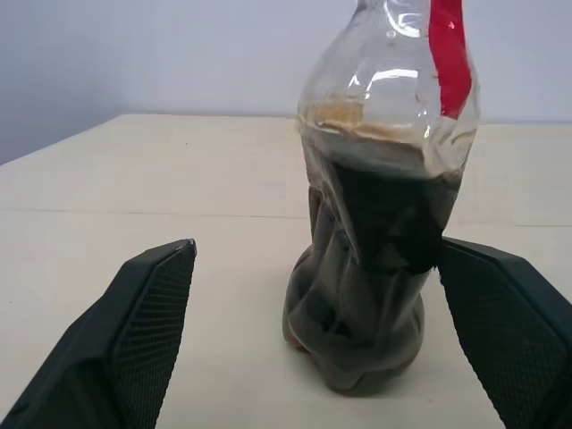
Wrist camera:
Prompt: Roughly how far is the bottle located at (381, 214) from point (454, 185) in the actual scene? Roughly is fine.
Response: about 2 centimetres

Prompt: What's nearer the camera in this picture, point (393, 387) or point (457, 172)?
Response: point (457, 172)

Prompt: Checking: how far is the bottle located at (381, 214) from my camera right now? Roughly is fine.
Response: about 8 centimetres

